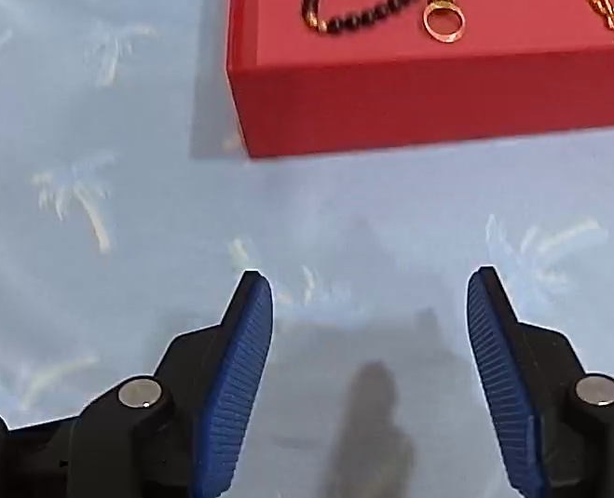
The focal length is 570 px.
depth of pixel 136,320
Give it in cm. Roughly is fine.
roughly 18 centimeters
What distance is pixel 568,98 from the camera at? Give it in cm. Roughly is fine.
roughly 19 centimeters
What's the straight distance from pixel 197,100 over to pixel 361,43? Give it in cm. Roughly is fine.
roughly 8 centimeters
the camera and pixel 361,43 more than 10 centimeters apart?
yep
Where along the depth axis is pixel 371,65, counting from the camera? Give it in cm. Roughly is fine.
roughly 18 centimeters
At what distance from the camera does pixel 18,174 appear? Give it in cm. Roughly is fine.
roughly 22 centimeters
